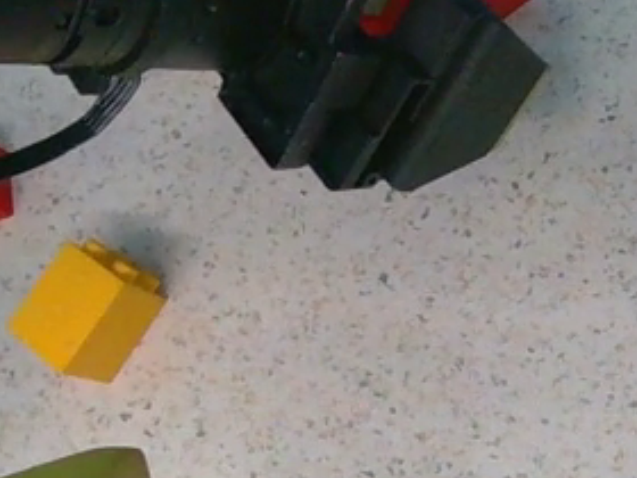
1. Which way sideways should the yellow lego @ [85, 317] move so that it sits halfway across the photo horizontally?
right
2. Is the yellow lego @ [85, 317] narrow enough to fit in the gripper, which opens to 2 cm? (Y/N)
N
